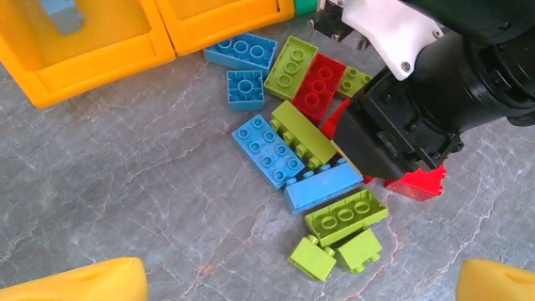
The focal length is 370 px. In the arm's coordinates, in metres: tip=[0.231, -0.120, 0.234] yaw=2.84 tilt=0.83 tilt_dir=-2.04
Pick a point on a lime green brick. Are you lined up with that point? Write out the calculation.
Lime green brick: pixel (299, 133)
Going straight down, the gripper lands at: (257, 277)
Offset right in the image ≈ 0.031 m
Offset up in the image ≈ 0.116 m
Image right, in the arm's axes = (cos(yaw), sin(yaw)) = (cos(2.84), sin(2.84)) = (-0.955, 0.297)
Image up, in the arm's axes = (-sin(yaw), cos(yaw)) = (-0.297, -0.955)
Move = offset right × image right + offset up × image up = 0.031 × (-0.955, 0.297) + 0.116 × (-0.297, -0.955) = (-0.064, -0.102) m
Goal = tip + move = (0.231, -0.120) + (-0.064, -0.102) = (0.167, -0.222) m
Distance to move = √((-0.064)² + (-0.102)²) = 0.120 m
Lined up (within 0.02 m)? 0.120 ≥ 0.02, so no
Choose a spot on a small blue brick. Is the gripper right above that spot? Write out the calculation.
Small blue brick: pixel (321, 186)
Going straight down, the gripper lands at: (257, 277)
Offset right in the image ≈ 0.049 m
Offset up in the image ≈ 0.071 m
Image right, in the arm's axes = (cos(yaw), sin(yaw)) = (cos(2.84), sin(2.84)) = (-0.955, 0.297)
Image up, in the arm's axes = (-sin(yaw), cos(yaw)) = (-0.297, -0.955)
Move = offset right × image right + offset up × image up = 0.049 × (-0.955, 0.297) + 0.071 × (-0.297, -0.955) = (-0.068, -0.053) m
Goal = tip + move = (0.231, -0.120) + (-0.068, -0.053) = (0.163, -0.173) m
Distance to move = √((-0.068)² + (-0.053)²) = 0.086 m
Lined up (within 0.02 m)? 0.086 ≥ 0.02, so no
